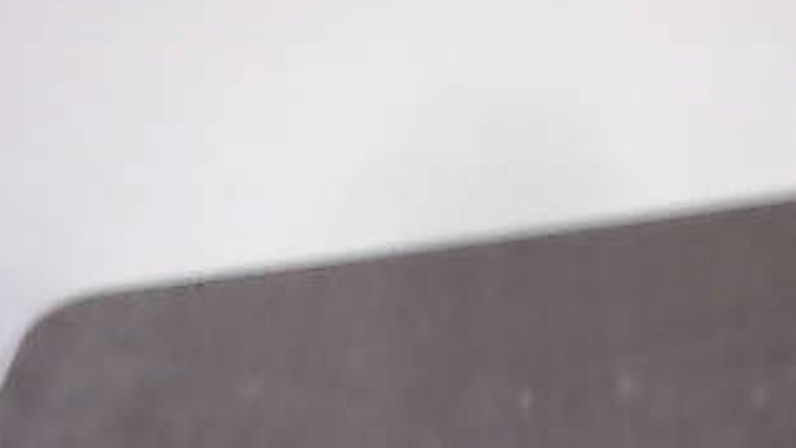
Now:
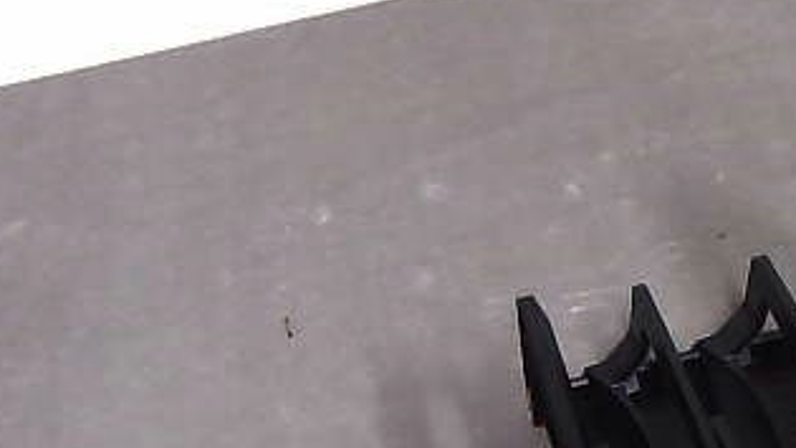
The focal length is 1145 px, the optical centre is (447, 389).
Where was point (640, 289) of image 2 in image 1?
out of view
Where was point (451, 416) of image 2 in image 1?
out of view
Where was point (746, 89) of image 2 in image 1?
out of view
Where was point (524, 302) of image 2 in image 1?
out of view
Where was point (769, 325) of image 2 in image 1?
out of view
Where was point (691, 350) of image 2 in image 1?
out of view
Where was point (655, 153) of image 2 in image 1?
out of view
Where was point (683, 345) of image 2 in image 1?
out of view
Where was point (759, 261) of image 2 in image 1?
out of view
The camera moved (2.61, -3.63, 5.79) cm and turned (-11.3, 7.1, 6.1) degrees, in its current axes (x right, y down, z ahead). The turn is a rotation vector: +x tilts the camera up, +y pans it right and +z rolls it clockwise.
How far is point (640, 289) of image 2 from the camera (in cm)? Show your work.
In image 1: out of view, so can't triangulate
Depth ≈ 49.8 cm
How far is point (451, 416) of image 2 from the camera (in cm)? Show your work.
In image 1: out of view, so can't triangulate
Depth ≈ 56.7 cm
